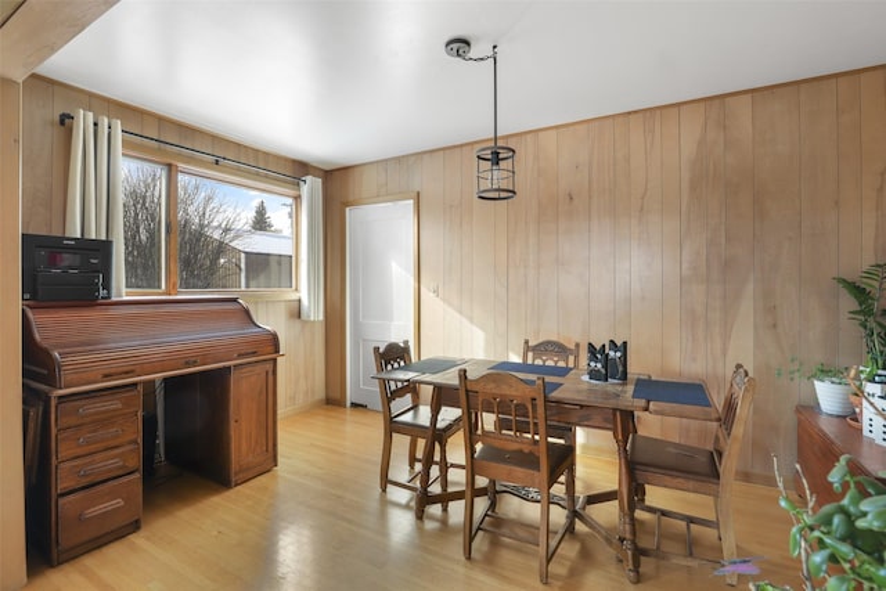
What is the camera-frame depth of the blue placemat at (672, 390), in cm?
213.5
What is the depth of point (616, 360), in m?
2.36
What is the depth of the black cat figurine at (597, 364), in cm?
238.3
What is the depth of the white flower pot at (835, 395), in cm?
245.3
